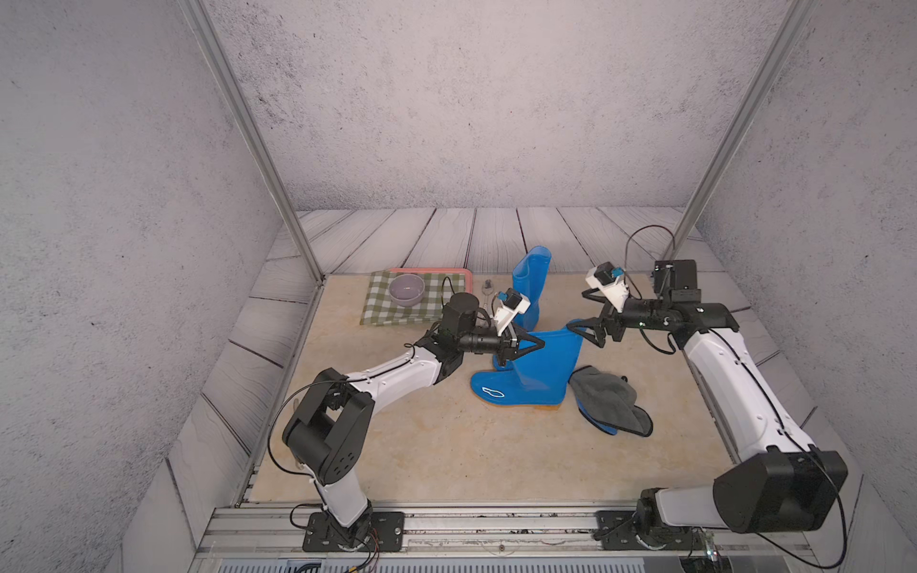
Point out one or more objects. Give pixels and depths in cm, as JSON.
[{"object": "purple bowl", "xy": [404, 290], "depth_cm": 114.2}]
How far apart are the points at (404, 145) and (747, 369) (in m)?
0.862
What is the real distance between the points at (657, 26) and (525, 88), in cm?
28.5
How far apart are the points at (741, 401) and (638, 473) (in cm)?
46.0
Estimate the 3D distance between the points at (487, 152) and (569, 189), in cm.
26.1
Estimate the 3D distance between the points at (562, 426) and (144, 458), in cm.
82.9
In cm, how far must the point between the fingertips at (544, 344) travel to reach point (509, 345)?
9.7
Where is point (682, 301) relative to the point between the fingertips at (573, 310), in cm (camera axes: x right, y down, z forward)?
13.6, -1.9, -15.6
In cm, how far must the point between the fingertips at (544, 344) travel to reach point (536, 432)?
26.3
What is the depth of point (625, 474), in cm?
82.3
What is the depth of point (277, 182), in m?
0.986
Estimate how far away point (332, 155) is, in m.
0.955
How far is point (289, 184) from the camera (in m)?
1.012
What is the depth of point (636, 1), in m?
0.718
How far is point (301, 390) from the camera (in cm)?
46.6
